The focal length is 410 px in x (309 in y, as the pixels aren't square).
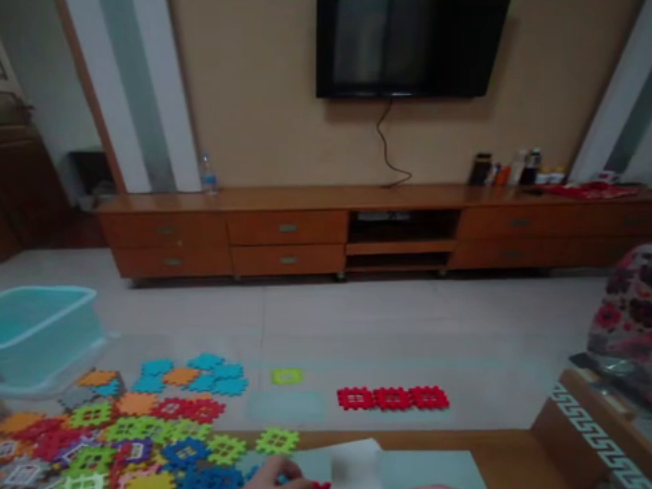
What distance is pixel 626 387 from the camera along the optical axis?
3.906ft

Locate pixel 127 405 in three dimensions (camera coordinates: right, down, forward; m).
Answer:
(-0.299, 0.309, 0.549)

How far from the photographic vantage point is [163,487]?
1.272 feet

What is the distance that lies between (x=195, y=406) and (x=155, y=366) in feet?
0.535

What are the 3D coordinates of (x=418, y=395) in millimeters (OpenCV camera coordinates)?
(141, 293, 575)

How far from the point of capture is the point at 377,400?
567 mm

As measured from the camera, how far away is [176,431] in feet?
1.617

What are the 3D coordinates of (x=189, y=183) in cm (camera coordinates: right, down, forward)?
(-65.4, -36.3, 212.7)

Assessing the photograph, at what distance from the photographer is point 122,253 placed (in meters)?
1.837

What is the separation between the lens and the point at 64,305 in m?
0.665

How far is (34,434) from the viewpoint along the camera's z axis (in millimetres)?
478

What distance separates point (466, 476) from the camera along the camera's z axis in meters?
0.447

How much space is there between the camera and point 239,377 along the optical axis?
2.072 ft
